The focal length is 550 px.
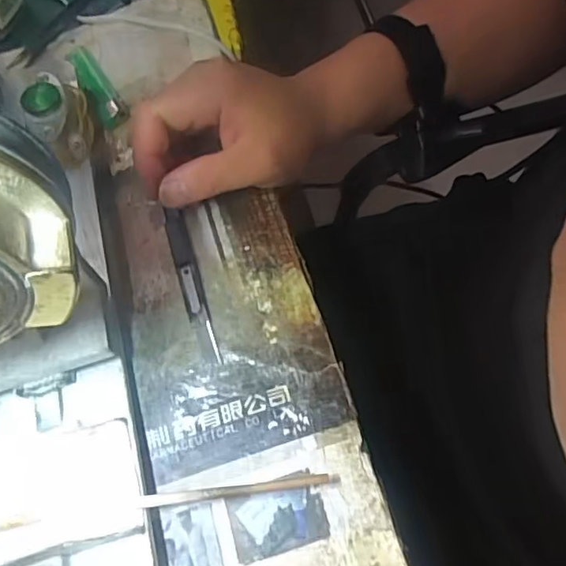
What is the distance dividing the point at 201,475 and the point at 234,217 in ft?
0.493

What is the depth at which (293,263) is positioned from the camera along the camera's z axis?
0.328 meters

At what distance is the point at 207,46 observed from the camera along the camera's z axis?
1.278 ft

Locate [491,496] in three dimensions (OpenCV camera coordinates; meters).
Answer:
(0.181, 0.185, 0.489)

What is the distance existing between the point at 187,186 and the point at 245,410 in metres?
0.124

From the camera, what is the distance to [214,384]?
11.81 inches

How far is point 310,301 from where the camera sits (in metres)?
0.317

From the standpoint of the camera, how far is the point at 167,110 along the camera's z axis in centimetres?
28.5

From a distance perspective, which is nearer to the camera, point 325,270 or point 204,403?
point 204,403

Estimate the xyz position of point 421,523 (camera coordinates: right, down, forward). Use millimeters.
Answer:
(121, 210, 495)

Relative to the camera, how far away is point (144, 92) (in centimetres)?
38.4

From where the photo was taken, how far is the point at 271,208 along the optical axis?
346mm

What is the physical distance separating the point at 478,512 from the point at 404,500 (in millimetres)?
63

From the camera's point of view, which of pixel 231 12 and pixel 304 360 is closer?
pixel 304 360

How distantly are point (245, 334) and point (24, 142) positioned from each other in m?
0.164

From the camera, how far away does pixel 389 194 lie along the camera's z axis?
0.546m

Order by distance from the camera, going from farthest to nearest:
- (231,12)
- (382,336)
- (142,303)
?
(382,336) > (231,12) > (142,303)

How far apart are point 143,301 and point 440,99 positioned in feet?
0.769

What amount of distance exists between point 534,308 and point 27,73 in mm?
473

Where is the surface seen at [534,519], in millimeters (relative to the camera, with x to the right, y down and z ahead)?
(207, 194, 466)

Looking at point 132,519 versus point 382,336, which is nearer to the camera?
point 132,519

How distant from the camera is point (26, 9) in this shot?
1.456ft

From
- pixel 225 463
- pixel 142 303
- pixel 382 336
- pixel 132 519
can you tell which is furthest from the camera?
pixel 382 336
